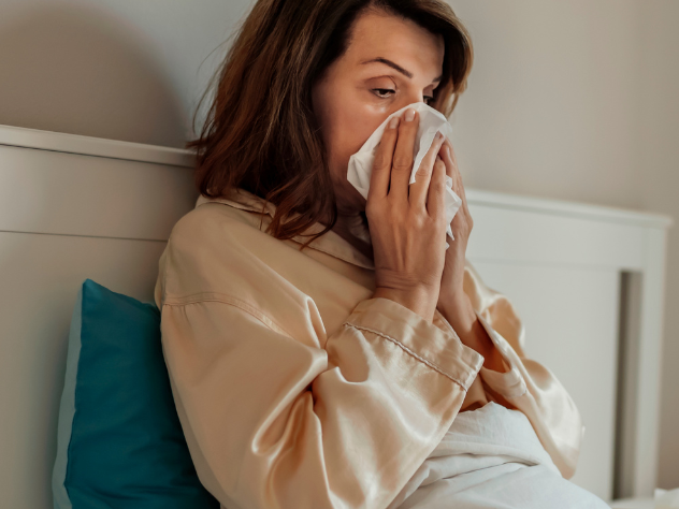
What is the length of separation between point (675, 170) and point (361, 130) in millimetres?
1292

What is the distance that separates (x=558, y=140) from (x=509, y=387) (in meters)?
0.83

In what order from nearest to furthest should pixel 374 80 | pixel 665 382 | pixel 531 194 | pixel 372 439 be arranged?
pixel 372 439, pixel 374 80, pixel 531 194, pixel 665 382

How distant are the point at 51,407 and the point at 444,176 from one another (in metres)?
0.51

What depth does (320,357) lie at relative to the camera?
2.78ft

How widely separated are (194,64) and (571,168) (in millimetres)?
925

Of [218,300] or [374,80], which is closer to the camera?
[218,300]

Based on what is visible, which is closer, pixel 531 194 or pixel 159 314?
pixel 159 314

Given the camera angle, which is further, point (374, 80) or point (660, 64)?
point (660, 64)

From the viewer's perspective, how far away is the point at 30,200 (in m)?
0.91

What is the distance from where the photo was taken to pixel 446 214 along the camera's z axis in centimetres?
102

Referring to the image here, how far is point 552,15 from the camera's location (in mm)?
1706

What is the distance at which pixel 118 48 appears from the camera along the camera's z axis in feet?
3.48

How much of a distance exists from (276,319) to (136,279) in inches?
9.0

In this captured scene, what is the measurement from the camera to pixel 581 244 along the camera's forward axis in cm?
165

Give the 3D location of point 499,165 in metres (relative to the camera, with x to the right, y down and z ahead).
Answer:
(0.30, -0.17, 1.60)

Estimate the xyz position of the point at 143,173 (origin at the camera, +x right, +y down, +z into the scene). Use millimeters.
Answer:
(-234, -97, 1019)

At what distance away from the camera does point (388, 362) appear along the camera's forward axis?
2.91ft

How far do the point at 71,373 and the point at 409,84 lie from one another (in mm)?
522

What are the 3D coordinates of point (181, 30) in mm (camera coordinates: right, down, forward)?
(-209, -296, 1128)

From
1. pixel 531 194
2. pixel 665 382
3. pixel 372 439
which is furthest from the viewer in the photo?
pixel 665 382

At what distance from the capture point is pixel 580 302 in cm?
168

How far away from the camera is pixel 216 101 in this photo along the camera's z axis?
1063 millimetres
